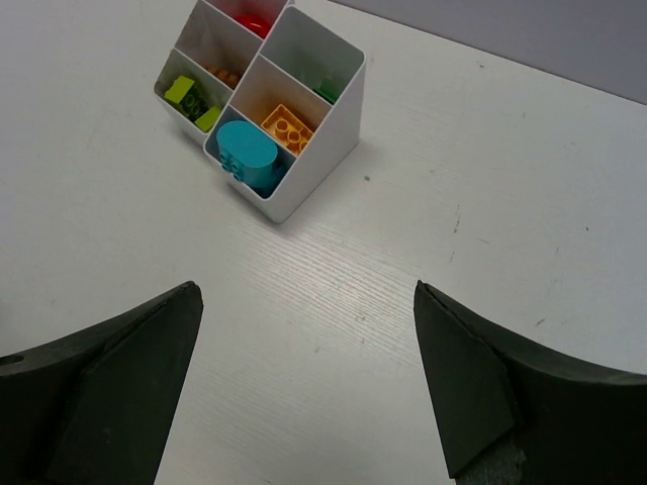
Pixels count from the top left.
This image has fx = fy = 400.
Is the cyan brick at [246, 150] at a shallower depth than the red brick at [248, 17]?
yes
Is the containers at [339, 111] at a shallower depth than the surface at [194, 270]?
yes
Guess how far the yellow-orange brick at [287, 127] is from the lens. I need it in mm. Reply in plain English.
Along the camera's viewing axis, the yellow-orange brick at [287, 127] is 404 millimetres out.
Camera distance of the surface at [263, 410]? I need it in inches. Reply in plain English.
Along the camera's viewing axis, the surface at [263, 410] is 15.3 inches out.
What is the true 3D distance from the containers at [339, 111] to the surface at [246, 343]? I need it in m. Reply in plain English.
The real-world distance between the containers at [339, 111] and the surface at [246, 343] is approximately 0.246 metres.
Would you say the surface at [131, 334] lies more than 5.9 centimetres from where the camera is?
yes
